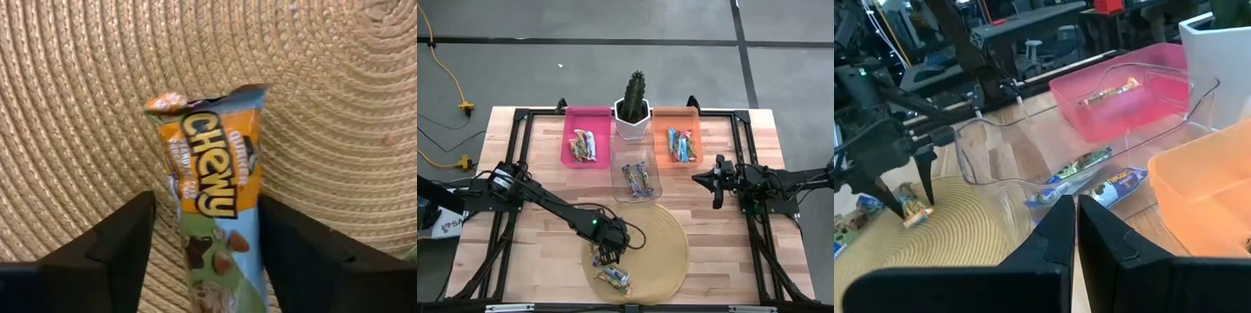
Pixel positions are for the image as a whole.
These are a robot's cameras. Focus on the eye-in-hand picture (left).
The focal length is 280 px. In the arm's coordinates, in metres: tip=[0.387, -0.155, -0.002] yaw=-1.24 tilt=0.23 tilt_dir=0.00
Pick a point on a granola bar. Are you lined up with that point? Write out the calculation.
Granola bar: pixel (207, 161)
Spot straight below the gripper: (207, 207)
Offset right in the image ≈ -0.004 m
Offset up in the image ≈ 0.022 m
Image right, in the arm's axes = (cos(yaw), sin(yaw)) = (cos(-1.24), sin(-1.24)) = (0.325, -0.946)
Image up, in the arm's axes = (-sin(yaw), cos(yaw)) = (0.946, 0.325)
Move = offset right · image right + offset up · image up = -0.004 · (0.325, -0.946) + 0.022 · (0.946, 0.325) = (0.020, 0.011) m
Goal = tip + move = (0.387, -0.155) + (0.020, 0.011) = (0.407, -0.144) m
Length of the move = √(0.020² + 0.011²) = 0.023 m
Lined up (within 0.02 m)? 0.023 ≥ 0.02, so no
